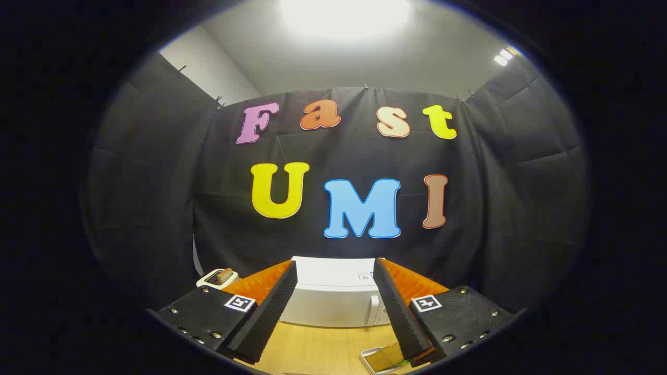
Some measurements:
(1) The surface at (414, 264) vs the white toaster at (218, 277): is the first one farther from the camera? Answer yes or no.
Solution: Yes.
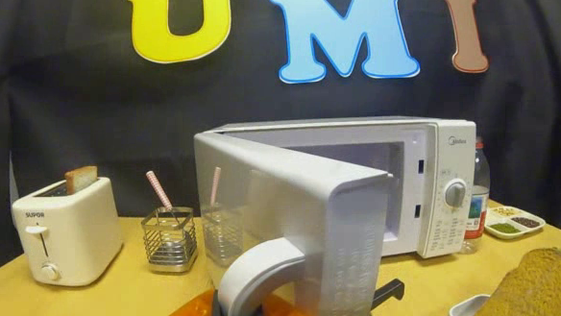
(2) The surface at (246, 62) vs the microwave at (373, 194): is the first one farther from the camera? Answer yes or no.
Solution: Yes.
